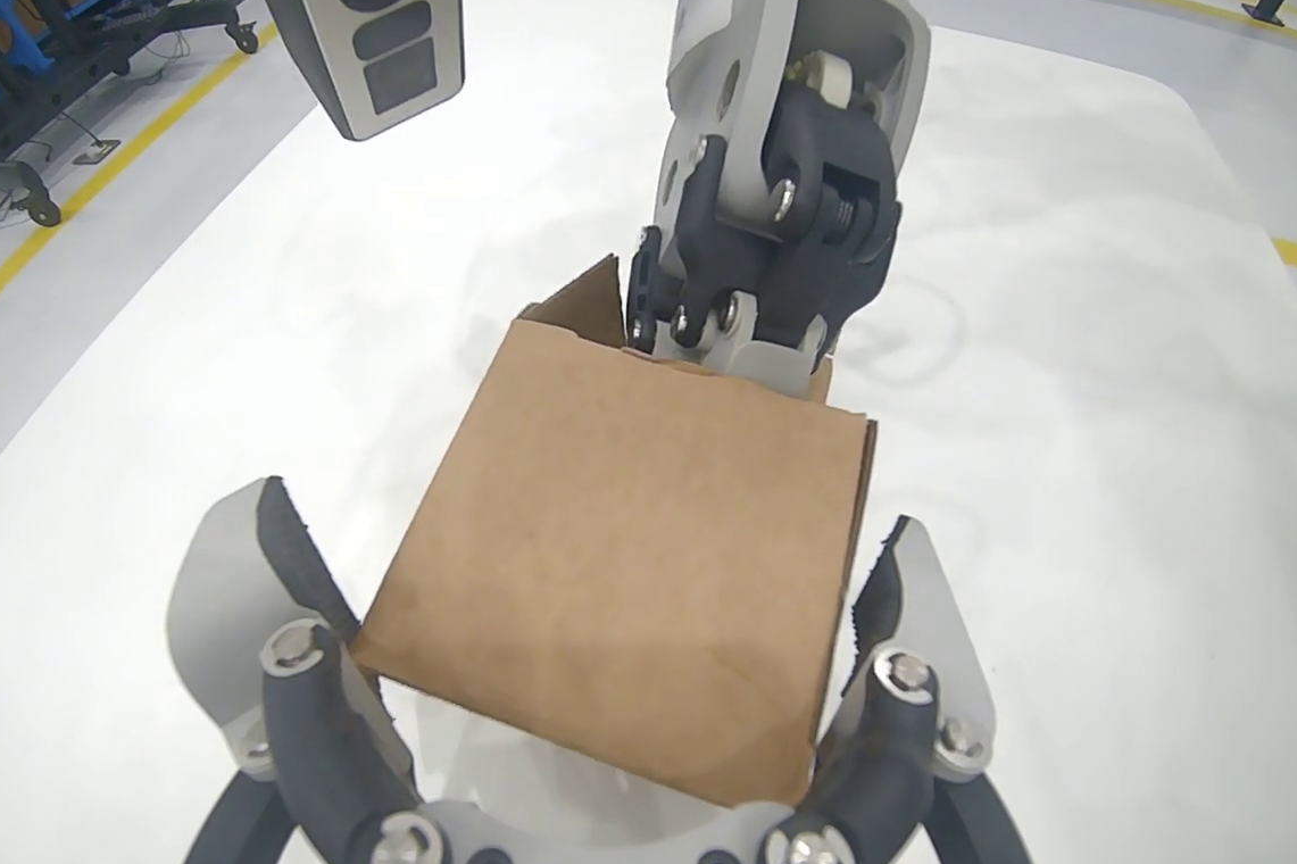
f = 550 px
The real-world width of the brown cardboard carton is close to 8.3 centimeters.
